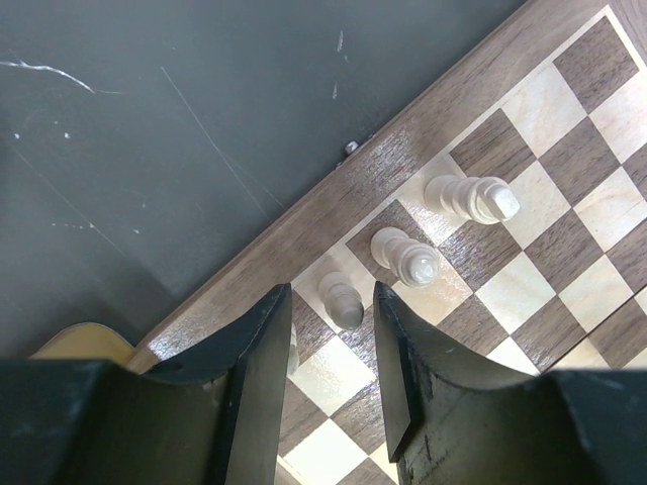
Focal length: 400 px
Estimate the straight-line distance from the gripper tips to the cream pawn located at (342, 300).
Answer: 7 mm
